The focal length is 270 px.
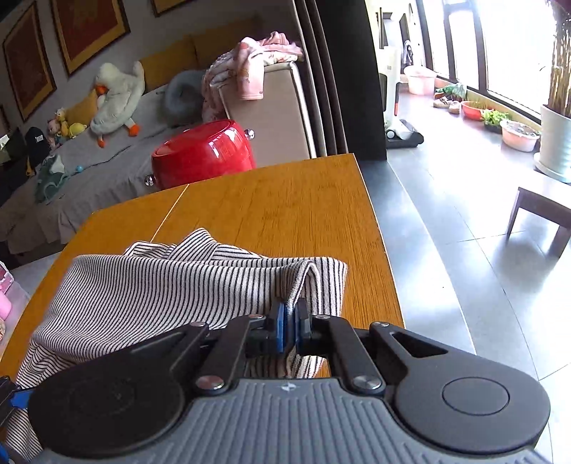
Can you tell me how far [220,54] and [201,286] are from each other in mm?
1579

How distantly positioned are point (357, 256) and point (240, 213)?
15.3 cm

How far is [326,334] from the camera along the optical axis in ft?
0.319

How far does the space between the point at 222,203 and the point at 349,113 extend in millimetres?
1119

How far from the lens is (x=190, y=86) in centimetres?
115.1

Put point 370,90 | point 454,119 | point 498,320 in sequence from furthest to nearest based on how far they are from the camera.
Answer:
point 454,119, point 370,90, point 498,320

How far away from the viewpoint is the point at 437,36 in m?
2.258

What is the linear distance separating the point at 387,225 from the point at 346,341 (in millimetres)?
1014

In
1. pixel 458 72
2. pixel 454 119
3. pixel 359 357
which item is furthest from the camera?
pixel 458 72

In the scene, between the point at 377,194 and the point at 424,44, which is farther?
the point at 424,44

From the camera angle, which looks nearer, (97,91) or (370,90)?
(370,90)

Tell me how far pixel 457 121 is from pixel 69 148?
3.205 m

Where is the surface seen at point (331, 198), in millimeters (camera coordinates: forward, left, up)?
(291, -47, 48)

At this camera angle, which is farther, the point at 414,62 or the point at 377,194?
the point at 414,62

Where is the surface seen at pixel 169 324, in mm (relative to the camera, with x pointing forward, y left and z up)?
(156, 78, -54)

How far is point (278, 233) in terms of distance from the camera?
26.5 cm

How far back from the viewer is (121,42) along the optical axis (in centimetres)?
114.6

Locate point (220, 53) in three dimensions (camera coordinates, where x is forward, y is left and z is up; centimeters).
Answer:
(122.2, 39.6, 109.5)

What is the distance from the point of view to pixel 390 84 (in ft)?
4.433

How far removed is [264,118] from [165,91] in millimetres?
854

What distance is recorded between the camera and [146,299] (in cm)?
16.6

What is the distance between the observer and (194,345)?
0.071 m

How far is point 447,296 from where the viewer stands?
28.31 inches
